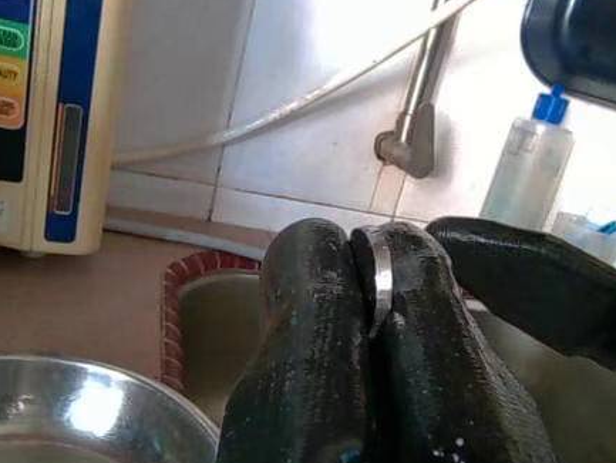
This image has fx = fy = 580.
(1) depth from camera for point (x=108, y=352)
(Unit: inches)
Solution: 12.6 inches
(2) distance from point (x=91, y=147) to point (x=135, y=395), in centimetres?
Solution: 16.6 centimetres
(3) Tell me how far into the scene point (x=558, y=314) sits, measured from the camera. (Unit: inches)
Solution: 6.5 inches
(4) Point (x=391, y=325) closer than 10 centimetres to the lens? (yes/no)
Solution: yes
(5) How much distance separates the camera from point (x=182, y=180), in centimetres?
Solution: 53.0 centimetres
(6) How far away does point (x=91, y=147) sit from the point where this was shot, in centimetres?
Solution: 34.7 centimetres
